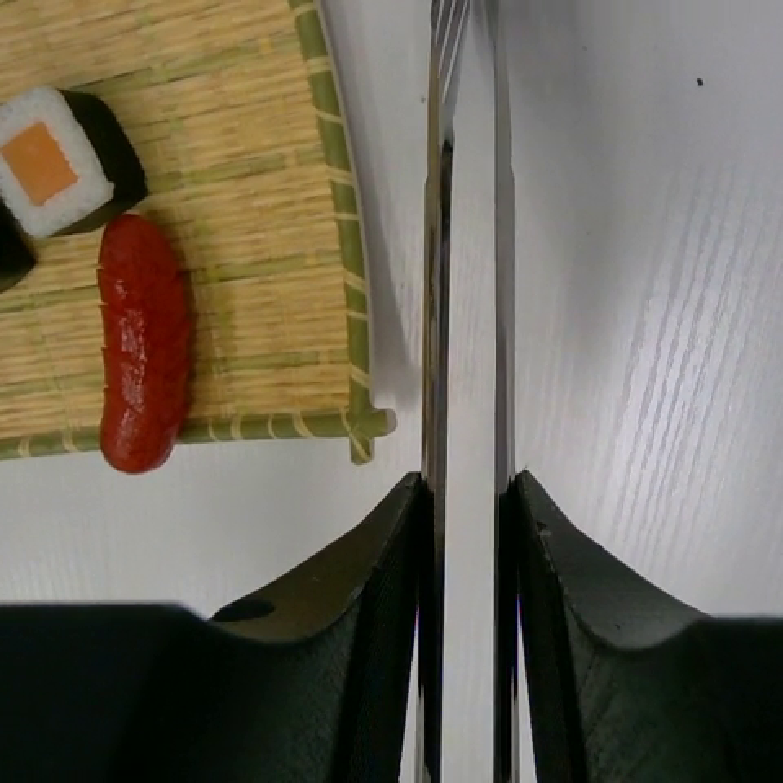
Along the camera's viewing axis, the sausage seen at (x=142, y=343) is 222 millimeters out.
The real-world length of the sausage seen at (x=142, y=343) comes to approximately 92 millimeters.
